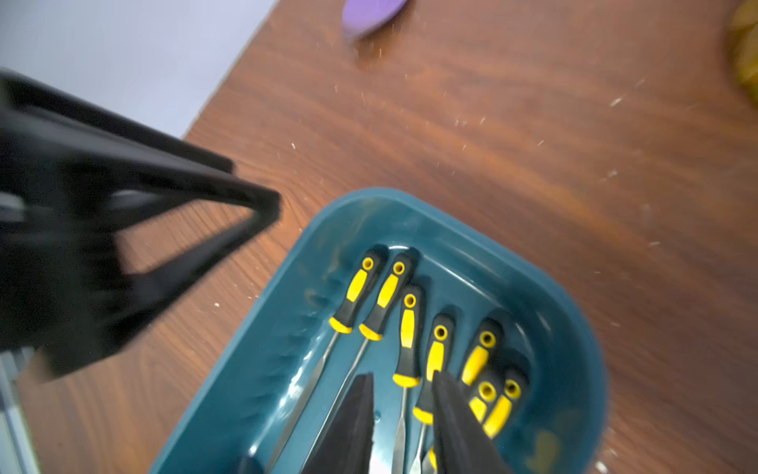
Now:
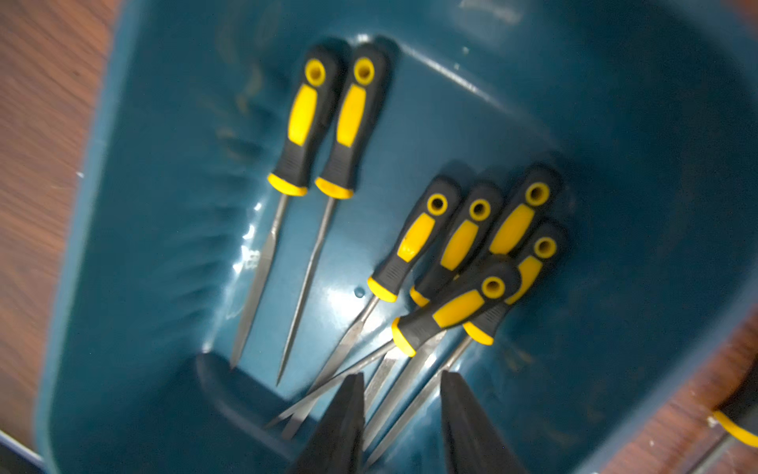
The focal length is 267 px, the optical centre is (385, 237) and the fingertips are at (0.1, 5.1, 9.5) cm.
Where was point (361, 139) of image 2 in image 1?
[392, 304]
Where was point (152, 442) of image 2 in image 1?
out of view
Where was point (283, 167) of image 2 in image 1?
[340, 313]
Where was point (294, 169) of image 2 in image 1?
[346, 316]
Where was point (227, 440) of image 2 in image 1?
out of view
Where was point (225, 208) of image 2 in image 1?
[298, 337]
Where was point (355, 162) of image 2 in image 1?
[385, 317]
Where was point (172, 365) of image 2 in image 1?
[223, 460]
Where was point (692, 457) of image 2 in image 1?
out of view
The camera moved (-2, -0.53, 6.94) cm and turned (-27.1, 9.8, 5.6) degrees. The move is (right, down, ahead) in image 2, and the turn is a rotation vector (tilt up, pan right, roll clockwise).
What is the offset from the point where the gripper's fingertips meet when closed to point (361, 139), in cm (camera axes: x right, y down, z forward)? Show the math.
Same point in image 1: (392, 304)
Lens distortion: small, but non-square pixels can throw off triangulation
Depth by eye ≈ 12.2 cm
Right of the camera ≈ -1.1 cm
Down from the camera ≈ -4.2 cm
Offset = (right, down, depth) - fingertips = (-1.1, -4.2, 12.2) - (0.1, 5.1, 9.5) = (-1.2, -9.3, 2.7) cm
Is that point where the fingertips would close? no
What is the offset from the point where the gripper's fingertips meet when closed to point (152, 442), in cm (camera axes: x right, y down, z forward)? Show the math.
Same point in image 1: out of view, so can't triangulate
Depth by eye ≈ 13.4 cm
Right of the camera ≈ -11.8 cm
Down from the camera ≈ 9.6 cm
Offset = (right, down, depth) - fingertips = (-11.8, 9.6, 13.4) - (0.1, 5.1, 9.5) = (-11.9, 4.5, 3.9) cm
Is that point where the fingertips would close? no
